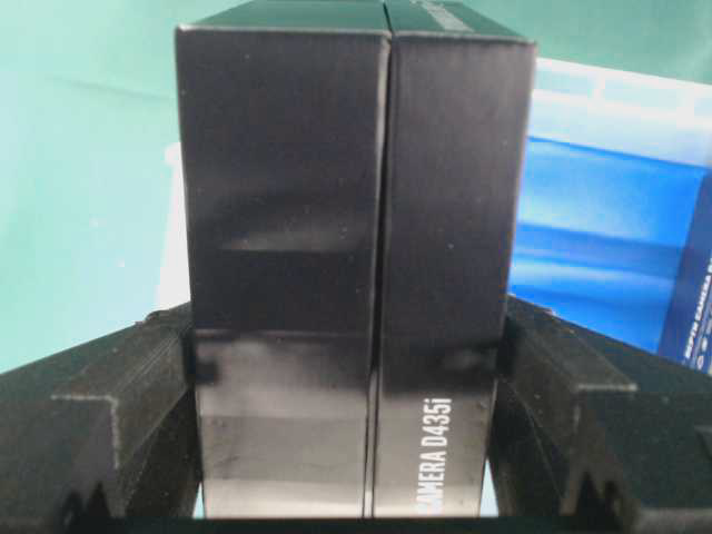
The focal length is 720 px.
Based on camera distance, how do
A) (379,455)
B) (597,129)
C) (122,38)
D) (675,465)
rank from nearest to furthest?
(675,465) < (379,455) < (597,129) < (122,38)

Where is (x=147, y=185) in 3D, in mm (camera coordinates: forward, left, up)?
(474, 134, 60)

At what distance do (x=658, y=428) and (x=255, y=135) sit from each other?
0.064 m

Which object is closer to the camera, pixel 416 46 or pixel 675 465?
pixel 675 465

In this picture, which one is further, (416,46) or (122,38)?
(122,38)

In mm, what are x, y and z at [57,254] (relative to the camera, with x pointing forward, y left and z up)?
(495, 202, 15)

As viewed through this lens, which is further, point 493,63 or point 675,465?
point 493,63

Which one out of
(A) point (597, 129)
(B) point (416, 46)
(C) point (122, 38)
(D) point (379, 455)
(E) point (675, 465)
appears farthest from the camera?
(C) point (122, 38)

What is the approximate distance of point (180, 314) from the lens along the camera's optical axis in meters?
0.131

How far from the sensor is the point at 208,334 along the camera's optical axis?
0.117 meters

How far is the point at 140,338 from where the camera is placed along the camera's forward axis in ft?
0.374

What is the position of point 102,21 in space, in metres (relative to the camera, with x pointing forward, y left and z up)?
(0.465, 0.160, 0.164)

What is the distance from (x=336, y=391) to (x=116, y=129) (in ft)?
1.309

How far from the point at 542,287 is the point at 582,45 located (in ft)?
0.460

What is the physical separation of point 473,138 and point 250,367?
5.2cm

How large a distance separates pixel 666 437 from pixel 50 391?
74 millimetres

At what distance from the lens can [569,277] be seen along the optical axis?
0.389m

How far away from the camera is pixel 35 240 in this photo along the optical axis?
1.634 ft

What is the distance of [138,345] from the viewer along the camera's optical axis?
11.1 centimetres

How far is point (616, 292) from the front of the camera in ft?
1.260

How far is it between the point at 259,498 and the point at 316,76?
0.254 ft

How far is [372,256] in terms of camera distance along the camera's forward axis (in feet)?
0.365

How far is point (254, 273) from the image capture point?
0.112 metres
